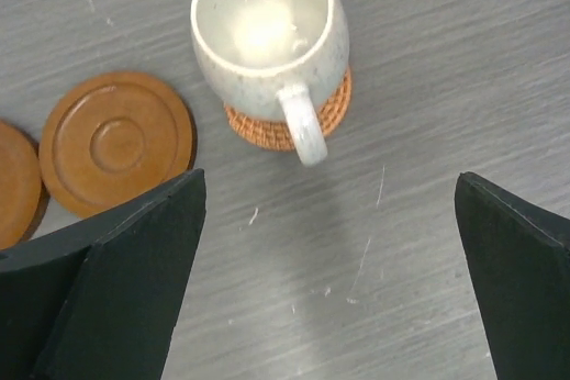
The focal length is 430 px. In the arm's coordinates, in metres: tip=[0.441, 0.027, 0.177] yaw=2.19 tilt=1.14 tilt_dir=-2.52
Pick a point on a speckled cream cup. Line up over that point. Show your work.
Speckled cream cup: at (280, 87)
Where the gripper would land: (334, 214)
Offset right in the picture ≈ -0.027 m
Offset up in the picture ≈ 0.061 m
Picture right, in the arm's axes = (cos(yaw), sin(yaw)) = (cos(2.19), sin(2.19)) = (-0.580, 0.814)
Picture up, in the arm's axes = (-sin(yaw), cos(yaw)) = (-0.814, -0.580)
Move = offset right × picture right + offset up × picture up = -0.027 × (-0.580, 0.814) + 0.061 × (-0.814, -0.580) = (-0.034, -0.057) m
New position = tip + move = (0.441, 0.027) + (-0.034, -0.057) = (0.407, -0.030) m
Length of the move = √((-0.034)² + (-0.057)²) = 0.066 m
Lined up to begin with (within 0.02 m)? 0.066 ≥ 0.02, so no
